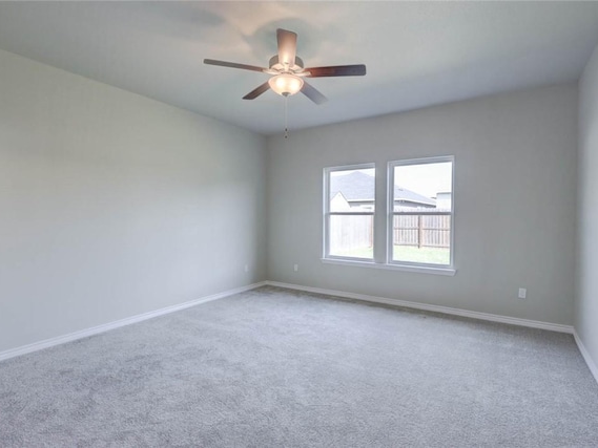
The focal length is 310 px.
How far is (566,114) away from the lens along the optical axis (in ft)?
10.8

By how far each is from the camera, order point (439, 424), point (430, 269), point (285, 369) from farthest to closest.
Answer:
point (430, 269) > point (285, 369) > point (439, 424)

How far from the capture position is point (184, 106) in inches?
166

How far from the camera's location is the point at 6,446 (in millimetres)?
1773

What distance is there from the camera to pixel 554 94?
11.0 ft

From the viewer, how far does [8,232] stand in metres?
2.86

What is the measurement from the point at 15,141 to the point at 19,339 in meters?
1.82

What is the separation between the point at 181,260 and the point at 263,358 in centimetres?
214

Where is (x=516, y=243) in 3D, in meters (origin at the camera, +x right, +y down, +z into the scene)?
(2.58, 0.24, 3.59)

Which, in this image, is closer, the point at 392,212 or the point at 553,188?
the point at 553,188

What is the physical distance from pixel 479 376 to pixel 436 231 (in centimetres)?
213

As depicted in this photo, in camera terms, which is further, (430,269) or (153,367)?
(430,269)

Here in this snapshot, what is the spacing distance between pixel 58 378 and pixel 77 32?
2768 mm

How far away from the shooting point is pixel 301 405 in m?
2.09

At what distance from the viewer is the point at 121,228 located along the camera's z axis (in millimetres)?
3692

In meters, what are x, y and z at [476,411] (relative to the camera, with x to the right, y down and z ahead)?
(1.16, 1.23, 1.99)

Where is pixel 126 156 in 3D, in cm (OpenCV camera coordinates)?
(-203, -80, 373)

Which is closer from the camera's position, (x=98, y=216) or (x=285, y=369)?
(x=285, y=369)

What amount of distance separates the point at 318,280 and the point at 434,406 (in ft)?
10.5

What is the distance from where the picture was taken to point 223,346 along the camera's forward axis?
10.0 feet

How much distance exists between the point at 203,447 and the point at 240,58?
300cm

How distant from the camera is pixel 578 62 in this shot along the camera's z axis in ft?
9.30

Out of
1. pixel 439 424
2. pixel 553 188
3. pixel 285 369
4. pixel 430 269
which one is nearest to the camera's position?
pixel 439 424
